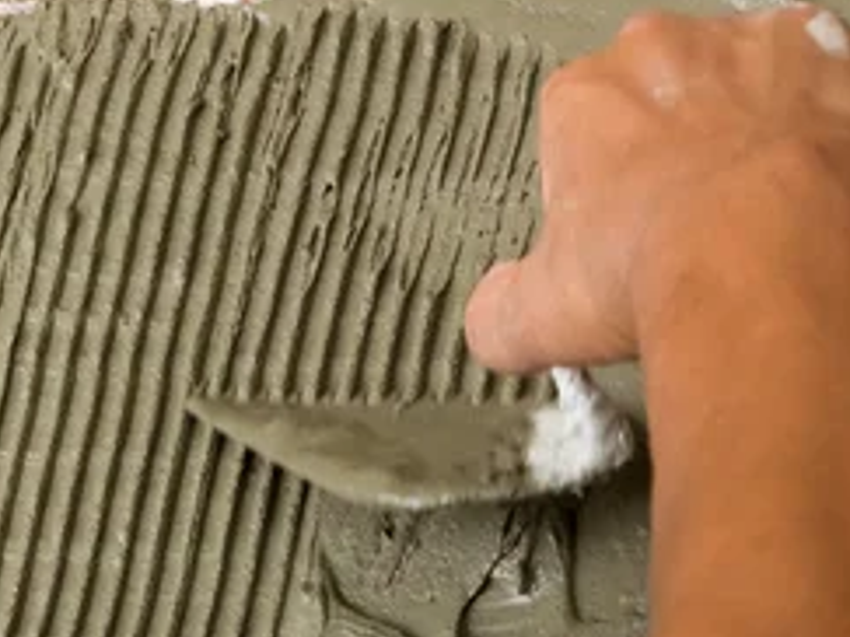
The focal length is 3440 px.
Camera distance of the notched trowel? (in inches) A rough figure will do. Return JSON. Answer: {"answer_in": 38}
